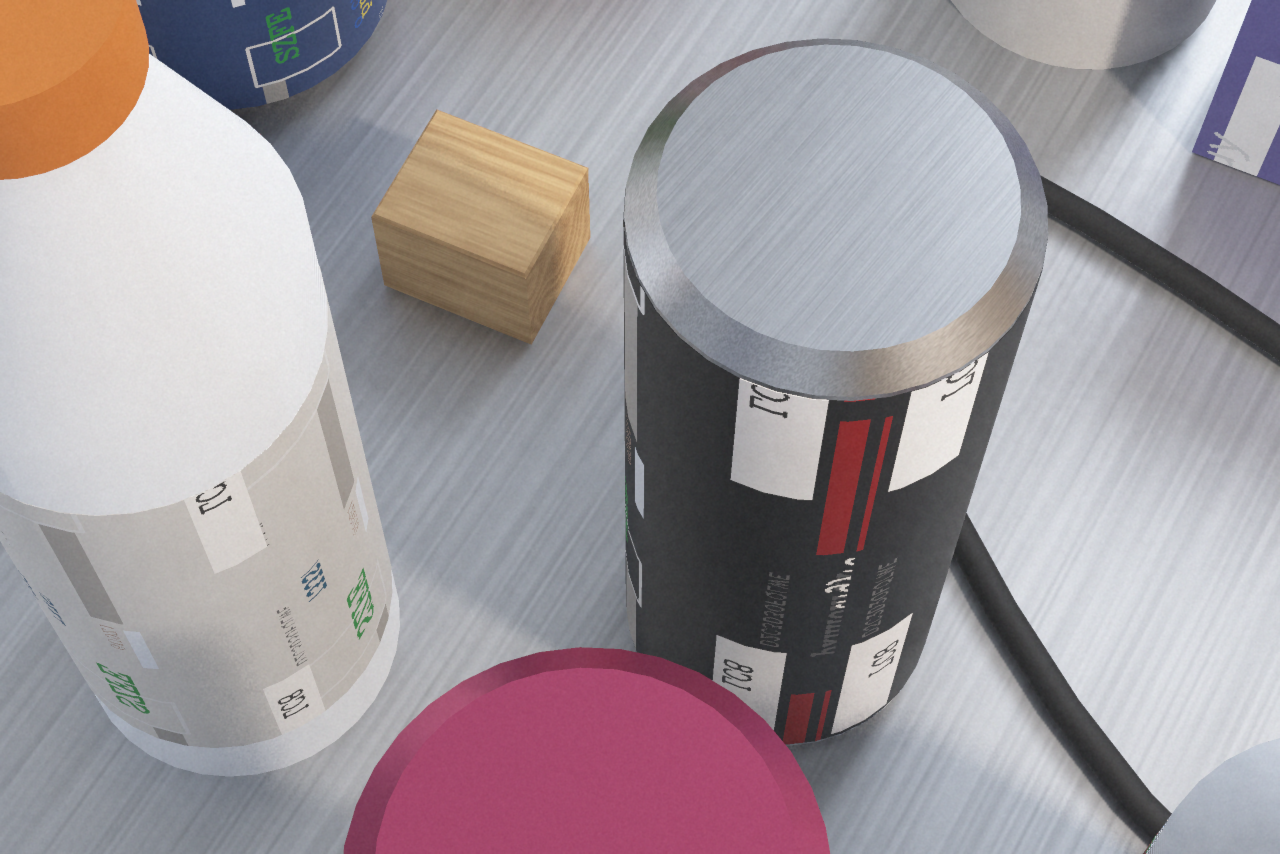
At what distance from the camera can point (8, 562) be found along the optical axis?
398 millimetres

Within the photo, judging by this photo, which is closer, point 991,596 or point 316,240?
point 991,596

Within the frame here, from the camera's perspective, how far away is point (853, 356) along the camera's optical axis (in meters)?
0.265

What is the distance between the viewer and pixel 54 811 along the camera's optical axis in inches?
14.84

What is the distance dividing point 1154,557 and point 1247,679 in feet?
0.088

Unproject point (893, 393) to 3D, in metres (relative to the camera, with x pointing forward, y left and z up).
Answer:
(0.267, -0.030, 0.004)

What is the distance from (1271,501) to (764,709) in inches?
4.25

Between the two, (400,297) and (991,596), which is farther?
(400,297)

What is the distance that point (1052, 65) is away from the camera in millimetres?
449

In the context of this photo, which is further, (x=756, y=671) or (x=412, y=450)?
(x=412, y=450)

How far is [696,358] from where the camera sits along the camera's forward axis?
27.2 cm

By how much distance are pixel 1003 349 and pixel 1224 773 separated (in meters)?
0.062

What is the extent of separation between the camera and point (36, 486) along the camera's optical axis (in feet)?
0.920

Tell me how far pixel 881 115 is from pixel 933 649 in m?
0.137

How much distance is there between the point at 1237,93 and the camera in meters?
0.418

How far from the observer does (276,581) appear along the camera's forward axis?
32.1 centimetres

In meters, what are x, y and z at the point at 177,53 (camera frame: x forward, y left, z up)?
(0.420, 0.087, 0.070)
